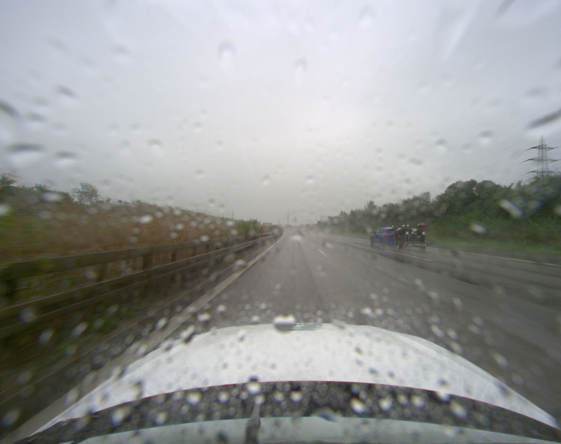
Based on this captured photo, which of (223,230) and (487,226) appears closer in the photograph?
(223,230)

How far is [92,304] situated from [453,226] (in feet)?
105

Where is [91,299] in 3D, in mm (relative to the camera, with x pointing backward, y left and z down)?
(-3815, 2745, 1112)

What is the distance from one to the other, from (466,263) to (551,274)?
2778 mm

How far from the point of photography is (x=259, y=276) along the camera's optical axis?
8281mm

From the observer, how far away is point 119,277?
207 inches

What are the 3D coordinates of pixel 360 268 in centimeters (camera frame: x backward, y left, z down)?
(-910, -295, 171)

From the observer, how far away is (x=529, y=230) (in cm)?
1791

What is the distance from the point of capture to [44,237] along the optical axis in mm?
3534

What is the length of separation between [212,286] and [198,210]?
4666 mm

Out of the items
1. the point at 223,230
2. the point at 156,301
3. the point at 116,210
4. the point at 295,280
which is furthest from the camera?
the point at 223,230

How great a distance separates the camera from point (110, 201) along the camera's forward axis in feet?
18.0

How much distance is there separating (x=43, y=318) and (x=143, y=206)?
10.7 feet

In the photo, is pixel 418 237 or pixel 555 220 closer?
pixel 418 237

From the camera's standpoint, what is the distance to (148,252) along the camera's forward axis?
5582 millimetres

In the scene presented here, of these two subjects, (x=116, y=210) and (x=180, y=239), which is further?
(x=180, y=239)

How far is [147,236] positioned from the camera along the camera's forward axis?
635 cm

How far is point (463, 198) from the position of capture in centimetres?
2888

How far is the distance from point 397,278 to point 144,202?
7293 mm

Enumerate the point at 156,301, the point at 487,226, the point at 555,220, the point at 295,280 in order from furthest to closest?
the point at 487,226, the point at 555,220, the point at 295,280, the point at 156,301

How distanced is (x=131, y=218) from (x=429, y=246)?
1515 cm

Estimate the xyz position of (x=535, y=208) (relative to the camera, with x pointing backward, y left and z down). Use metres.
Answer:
(-19.68, -20.98, -1.06)

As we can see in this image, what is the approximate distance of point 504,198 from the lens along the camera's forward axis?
22355 mm
